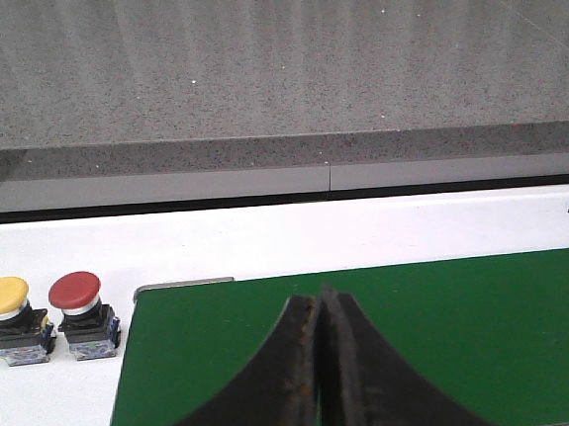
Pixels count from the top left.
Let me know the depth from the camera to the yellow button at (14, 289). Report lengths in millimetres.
388 millimetres.
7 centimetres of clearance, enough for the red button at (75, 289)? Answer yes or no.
Yes.
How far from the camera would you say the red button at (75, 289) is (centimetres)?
38.7 centimetres.
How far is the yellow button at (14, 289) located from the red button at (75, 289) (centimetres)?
4.9 centimetres.
